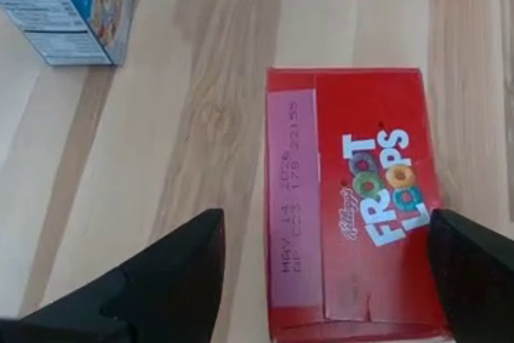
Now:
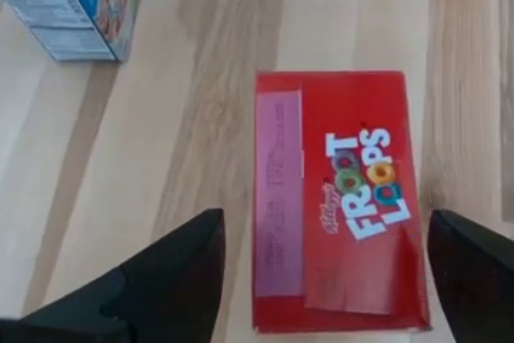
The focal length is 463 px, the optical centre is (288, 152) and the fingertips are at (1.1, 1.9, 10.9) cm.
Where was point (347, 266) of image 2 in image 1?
[368, 275]
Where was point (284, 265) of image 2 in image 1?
[302, 272]
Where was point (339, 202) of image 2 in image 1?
[357, 207]
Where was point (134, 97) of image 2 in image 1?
[132, 103]
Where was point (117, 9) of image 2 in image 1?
[112, 12]
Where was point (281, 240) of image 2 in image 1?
[298, 247]
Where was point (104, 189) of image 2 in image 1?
[103, 195]
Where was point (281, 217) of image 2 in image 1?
[298, 223]
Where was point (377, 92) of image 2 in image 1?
[394, 91]
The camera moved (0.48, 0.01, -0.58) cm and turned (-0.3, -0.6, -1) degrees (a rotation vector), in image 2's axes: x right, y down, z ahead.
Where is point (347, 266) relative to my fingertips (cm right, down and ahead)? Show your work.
In image 1: (368, 275)
Lens distortion: small
Corrected for the turn = (368, 275) rotated by (0.3, 0.6, 1) degrees = (371, 274)
Shift in x = 371 − 347 = 24 px
Pixels from centre = 371 − 288 = 83 px
Depth = (focal length × move right − pixels from centre × move ahead) / shift = (463 × 0.48 − 83 × (-0.58)) / 24 = (222.24 − (-48.14)) / 24 = 270.38 / 24 = 11.3 cm
Right of the camera = (x − centre x) × depth / focal length = (347 − 288) × 11.3 / 463 = 1.4 cm
Down from the camera = (y − centre y) × depth / focal length = (266 − 152) × 11.3 / 463 = 2.8 cm
Offset = (right, down, depth) − fingertips = (1.4, 2.8, 11.3) − (1.1, 1.9, 10.9) = (0.3, 0.9, 0.4) cm
If I closed now, would that point be between the fingertips? yes
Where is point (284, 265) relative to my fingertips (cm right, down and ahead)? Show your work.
In image 1: (302, 272)
Lens distortion: small
Corrected for the turn = (302, 272) rotated by (0.3, 0.6, 1) degrees = (305, 270)
Shift in x = 305 − 284 = 21 px
Pixels from centre = 305 − 288 = 17 px
Depth = (focal length × move right − pixels from centre × move ahead) / shift = (463 × 0.48 − 17 × (-0.58)) / 21 = (222.24 − (-9.86)) / 21 = 232.1 / 21 = 11.1 cm
Right of the camera = (x − centre x) × depth / focal length = (284 − 288) × 11.1 / 463 = -0.1 cm
Down from the camera = (y − centre y) × depth / focal length = (265 − 152) × 11.1 / 463 = 2.7 cm
Offset = (right, down, depth) − fingertips = (-0.1, 2.7, 11.1) − (1.1, 1.9, 10.9) = (-1.2, 0.8, 0.2) cm
If I closed now, would that point be between the fingertips? yes
